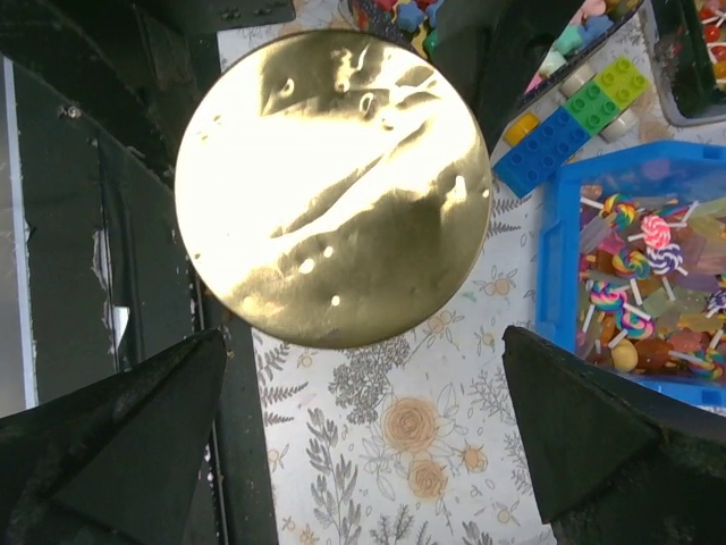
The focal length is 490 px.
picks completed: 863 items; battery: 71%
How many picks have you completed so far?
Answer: 863 items
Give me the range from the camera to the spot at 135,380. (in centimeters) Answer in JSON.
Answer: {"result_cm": 9.9}
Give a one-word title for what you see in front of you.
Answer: Sweets
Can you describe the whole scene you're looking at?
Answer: A shiny, crinkled gold disc is held up near the top of the view, between dark gripper parts. Below it is a pale surface printed with flowers and leaves. To the right are a blue bin of tiny lollipops and other small colourful pieces, some toy bricks, and parts of dark containers.
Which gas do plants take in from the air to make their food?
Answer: Carbon dioxide
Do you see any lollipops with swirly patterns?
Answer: Yes, there are small swirly lollipops in the blue bin.
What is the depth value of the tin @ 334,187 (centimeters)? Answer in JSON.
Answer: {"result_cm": 12.7}
